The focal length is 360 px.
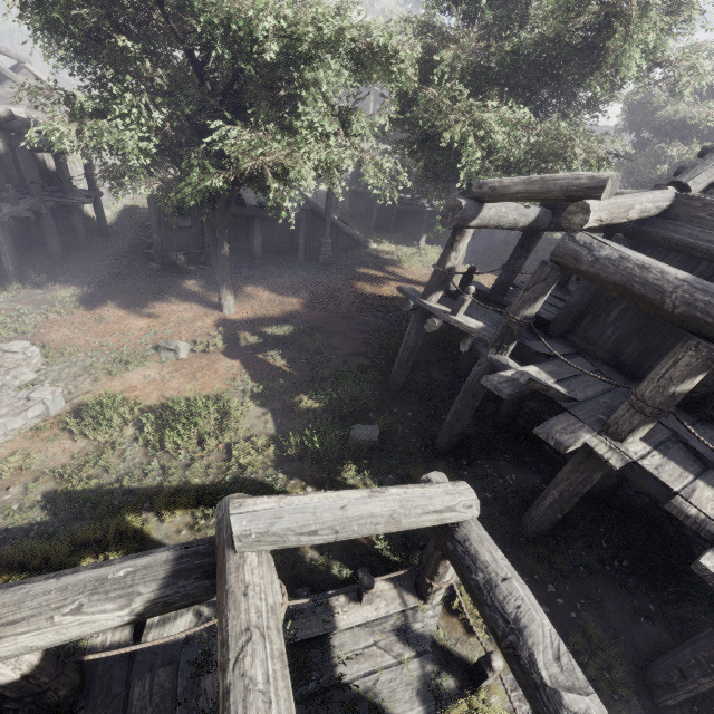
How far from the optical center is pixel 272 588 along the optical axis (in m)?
2.67

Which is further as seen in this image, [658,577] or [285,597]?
[658,577]

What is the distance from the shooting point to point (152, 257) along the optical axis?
52.7 ft

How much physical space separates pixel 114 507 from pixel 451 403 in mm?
7962

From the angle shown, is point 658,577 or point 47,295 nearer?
point 658,577

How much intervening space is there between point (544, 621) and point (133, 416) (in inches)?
339

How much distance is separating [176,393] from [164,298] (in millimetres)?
6219

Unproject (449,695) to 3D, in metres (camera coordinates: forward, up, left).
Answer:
(4.53, -4.29, -1.17)

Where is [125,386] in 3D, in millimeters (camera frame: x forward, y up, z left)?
(9172, -760, 5947)

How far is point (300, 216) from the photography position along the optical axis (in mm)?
17938

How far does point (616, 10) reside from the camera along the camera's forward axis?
880 cm

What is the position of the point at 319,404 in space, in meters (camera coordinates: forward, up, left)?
(9.27, -1.23, 0.97)

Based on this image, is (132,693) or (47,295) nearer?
(132,693)

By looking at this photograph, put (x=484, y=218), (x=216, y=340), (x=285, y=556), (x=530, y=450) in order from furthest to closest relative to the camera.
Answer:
1. (x=216, y=340)
2. (x=530, y=450)
3. (x=484, y=218)
4. (x=285, y=556)

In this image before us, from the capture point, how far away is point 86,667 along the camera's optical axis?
13.8 feet

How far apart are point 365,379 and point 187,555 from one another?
6.87 meters

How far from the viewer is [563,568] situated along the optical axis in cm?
588

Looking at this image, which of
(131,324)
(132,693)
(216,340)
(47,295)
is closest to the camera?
(132,693)

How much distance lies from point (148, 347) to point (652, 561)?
1290 cm

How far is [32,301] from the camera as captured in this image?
1247 cm

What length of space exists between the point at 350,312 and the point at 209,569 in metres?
11.7

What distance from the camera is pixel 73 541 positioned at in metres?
5.75

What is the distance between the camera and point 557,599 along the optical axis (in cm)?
556
